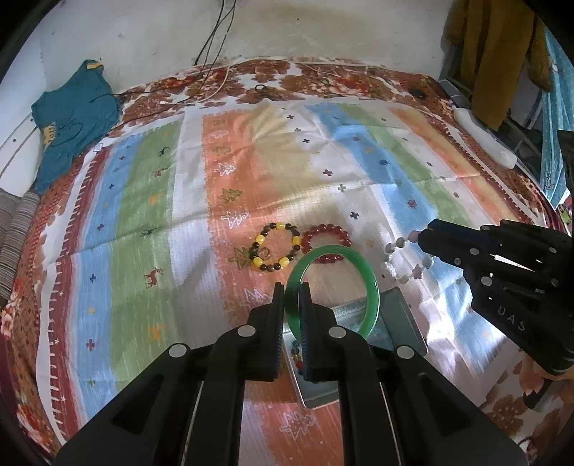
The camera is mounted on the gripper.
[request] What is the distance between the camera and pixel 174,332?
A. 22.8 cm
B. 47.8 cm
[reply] A
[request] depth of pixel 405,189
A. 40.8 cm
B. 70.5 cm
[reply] A
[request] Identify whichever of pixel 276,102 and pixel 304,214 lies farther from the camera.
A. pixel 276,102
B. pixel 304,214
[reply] A
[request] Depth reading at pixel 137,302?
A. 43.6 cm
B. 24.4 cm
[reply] B
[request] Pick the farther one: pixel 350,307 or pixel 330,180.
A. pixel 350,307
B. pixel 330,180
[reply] B
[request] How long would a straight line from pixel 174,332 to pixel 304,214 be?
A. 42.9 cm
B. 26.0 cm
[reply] B
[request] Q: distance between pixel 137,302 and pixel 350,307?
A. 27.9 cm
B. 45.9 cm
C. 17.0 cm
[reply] A
